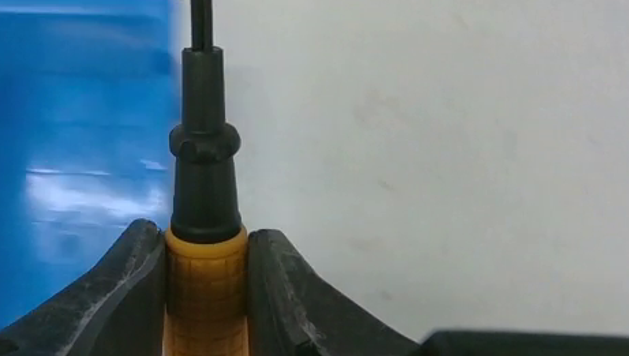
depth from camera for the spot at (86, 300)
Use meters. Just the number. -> 0.086
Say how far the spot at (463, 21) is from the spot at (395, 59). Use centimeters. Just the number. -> 5.4
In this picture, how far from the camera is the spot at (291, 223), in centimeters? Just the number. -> 39.1
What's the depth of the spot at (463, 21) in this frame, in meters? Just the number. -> 0.420
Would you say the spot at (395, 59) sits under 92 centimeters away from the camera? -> Yes
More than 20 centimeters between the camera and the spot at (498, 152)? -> Yes
